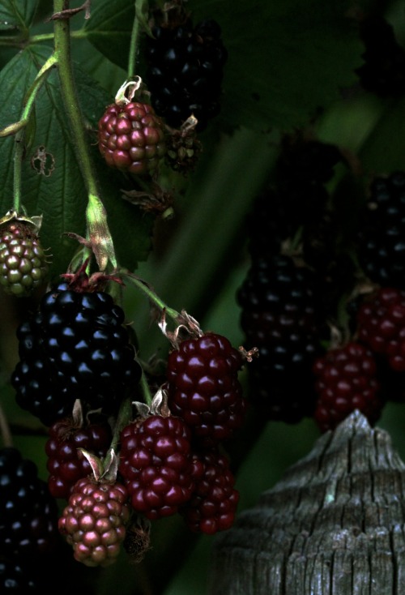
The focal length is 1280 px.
the unripe red berry located at x=95, y=521 distance from lens ... 209mm
the dark purple berry located at x=74, y=356 camera distance ... 212mm
the berry stem located at x=23, y=128 camera range ... 224mm
distance camera to point x=302, y=187 ... 303mm
nearer item, point x=302, y=98 vs point x=0, y=80 ... point x=0, y=80
point x=88, y=361 depth from viewpoint ... 212mm
Euclidean the berry stem located at x=23, y=128–point x=88, y=361 ... 44mm
